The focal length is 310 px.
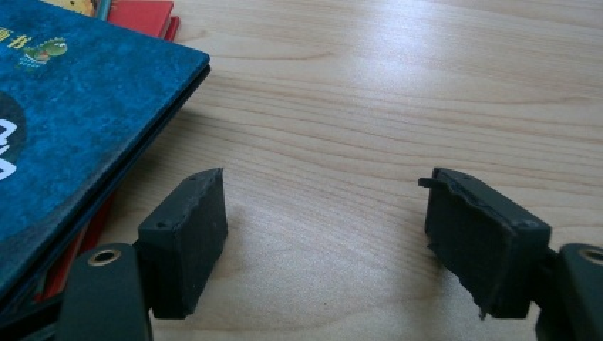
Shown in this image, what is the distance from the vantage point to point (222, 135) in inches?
4.90

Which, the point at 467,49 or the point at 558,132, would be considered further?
the point at 467,49

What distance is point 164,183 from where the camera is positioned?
0.374 feet

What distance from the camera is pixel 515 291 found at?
6.3cm

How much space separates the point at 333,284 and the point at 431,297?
30mm

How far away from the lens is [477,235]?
0.070 metres

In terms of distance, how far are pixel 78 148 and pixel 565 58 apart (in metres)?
0.202

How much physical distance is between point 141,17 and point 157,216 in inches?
4.95

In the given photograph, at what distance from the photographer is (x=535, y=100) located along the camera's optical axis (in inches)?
5.24

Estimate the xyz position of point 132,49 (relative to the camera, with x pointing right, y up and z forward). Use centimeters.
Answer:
(-5.9, 4.2, 10.7)

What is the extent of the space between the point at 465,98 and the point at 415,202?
5.8 centimetres

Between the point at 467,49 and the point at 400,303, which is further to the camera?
the point at 467,49

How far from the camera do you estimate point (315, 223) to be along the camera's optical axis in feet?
0.348

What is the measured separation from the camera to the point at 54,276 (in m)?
0.078

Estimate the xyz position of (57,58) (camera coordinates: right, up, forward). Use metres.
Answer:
(-0.083, 0.038, 0.105)

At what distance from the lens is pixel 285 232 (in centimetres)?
10.4

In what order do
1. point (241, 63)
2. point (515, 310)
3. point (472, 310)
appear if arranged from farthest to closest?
point (241, 63) → point (472, 310) → point (515, 310)
